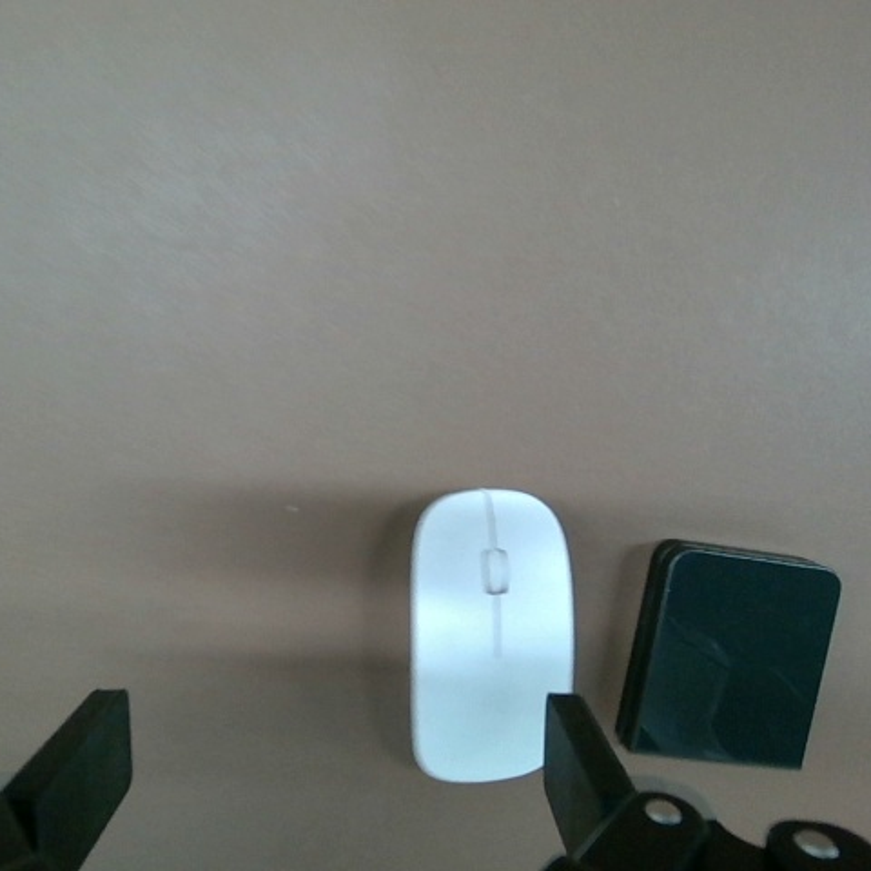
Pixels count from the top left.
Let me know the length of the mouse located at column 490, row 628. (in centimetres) Approx. 11.3 cm
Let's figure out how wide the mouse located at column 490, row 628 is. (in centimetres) Approx. 6.0 cm
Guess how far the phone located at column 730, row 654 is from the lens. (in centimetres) Approx. 27.6 cm
